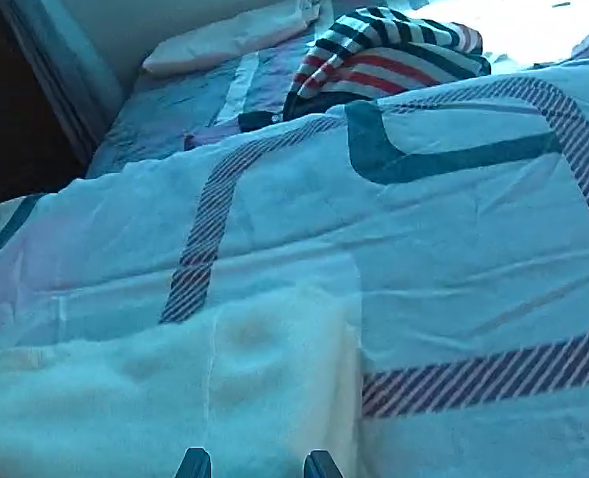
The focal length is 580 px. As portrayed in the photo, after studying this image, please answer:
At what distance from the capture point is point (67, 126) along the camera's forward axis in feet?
6.315

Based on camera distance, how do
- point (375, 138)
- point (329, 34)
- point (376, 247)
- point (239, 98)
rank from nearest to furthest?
1. point (376, 247)
2. point (375, 138)
3. point (329, 34)
4. point (239, 98)

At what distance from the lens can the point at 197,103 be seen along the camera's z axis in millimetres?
1364

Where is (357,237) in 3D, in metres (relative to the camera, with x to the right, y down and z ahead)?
(0.033, -0.001, 0.308)

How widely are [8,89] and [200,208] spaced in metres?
1.916

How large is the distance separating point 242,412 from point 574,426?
11.9cm

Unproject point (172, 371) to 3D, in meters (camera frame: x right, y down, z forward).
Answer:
(-0.049, 0.053, 0.226)

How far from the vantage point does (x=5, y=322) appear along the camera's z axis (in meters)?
0.367

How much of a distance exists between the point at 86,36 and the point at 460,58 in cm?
147.9

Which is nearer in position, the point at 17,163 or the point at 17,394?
the point at 17,394

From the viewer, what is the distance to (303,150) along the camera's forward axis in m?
0.397

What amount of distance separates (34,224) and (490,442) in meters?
0.414

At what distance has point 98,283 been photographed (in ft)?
1.190

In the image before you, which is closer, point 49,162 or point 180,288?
point 180,288

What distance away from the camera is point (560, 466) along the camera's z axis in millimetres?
174

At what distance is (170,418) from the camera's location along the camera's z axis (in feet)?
0.667

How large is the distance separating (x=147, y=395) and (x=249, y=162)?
0.226 meters

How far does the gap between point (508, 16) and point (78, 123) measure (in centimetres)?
142.3

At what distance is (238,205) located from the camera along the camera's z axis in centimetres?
37.6

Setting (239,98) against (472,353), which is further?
(239,98)

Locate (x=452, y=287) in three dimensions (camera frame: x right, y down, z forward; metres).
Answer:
(0.071, 0.021, 0.257)

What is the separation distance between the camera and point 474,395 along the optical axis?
0.211 meters

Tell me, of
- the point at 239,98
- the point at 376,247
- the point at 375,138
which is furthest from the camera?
the point at 239,98
